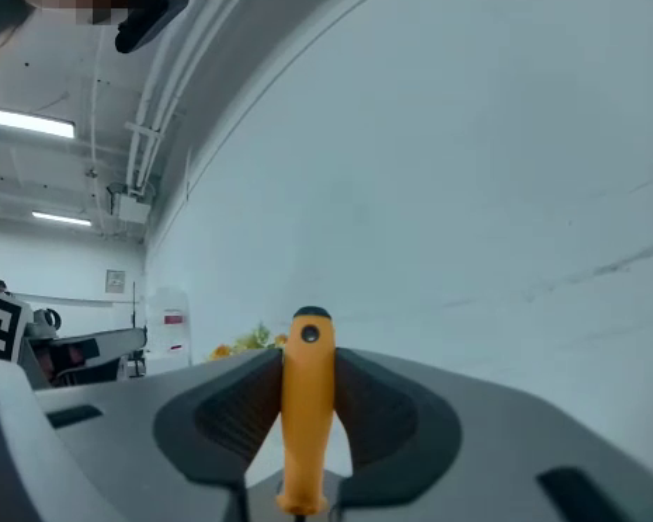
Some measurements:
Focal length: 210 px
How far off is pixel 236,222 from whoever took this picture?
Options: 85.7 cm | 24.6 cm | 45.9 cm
85.7 cm
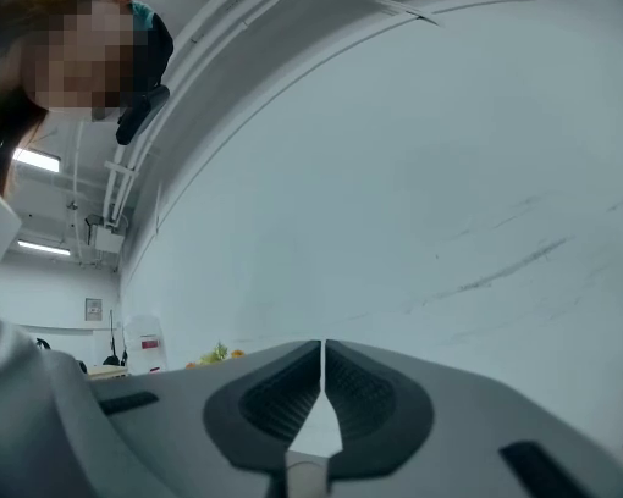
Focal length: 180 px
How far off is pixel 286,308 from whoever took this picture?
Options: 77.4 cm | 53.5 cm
53.5 cm
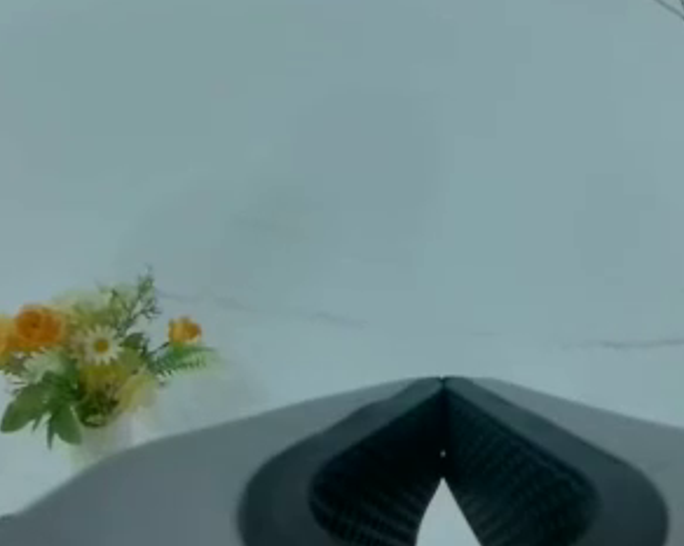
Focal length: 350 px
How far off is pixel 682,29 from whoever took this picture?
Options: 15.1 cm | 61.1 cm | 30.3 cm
61.1 cm
